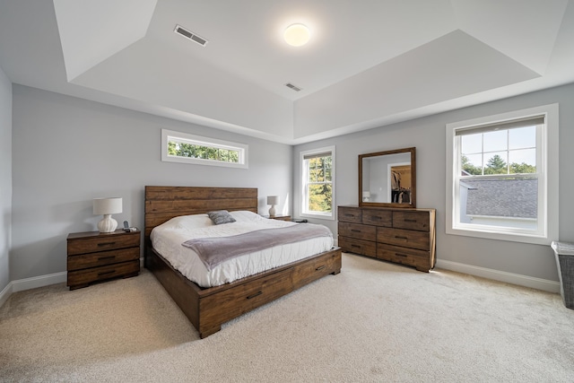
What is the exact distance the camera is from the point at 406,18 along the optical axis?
8.13ft

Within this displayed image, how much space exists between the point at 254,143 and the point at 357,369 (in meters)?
4.39

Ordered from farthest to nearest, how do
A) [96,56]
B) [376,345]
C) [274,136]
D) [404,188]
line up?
[274,136] > [404,188] > [96,56] > [376,345]

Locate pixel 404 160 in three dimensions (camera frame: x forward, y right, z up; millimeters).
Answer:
(3939, 2092, 561)

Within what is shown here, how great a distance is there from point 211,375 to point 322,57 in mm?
3800

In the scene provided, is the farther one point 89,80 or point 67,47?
point 89,80

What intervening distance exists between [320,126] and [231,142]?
1884mm

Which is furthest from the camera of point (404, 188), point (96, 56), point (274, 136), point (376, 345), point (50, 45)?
point (274, 136)

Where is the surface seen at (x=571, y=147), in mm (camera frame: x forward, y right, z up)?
(2586, 3341, 516)

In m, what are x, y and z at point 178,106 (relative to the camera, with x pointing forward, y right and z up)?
(3.39, -1.68, 1.31)

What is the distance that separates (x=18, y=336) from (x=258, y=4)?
12.2ft

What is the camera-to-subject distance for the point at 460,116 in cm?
336

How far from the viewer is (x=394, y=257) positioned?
3.64m

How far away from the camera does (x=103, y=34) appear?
7.63 ft

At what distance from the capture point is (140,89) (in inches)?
120

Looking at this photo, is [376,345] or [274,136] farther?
[274,136]

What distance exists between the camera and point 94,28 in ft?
7.10

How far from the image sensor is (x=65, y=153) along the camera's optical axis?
2.96 meters

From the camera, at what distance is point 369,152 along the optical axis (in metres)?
4.46

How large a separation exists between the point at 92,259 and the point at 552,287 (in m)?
5.64

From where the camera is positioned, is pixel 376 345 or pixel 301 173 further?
pixel 301 173

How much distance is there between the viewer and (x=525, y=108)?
2.88m

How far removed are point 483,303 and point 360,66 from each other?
352cm
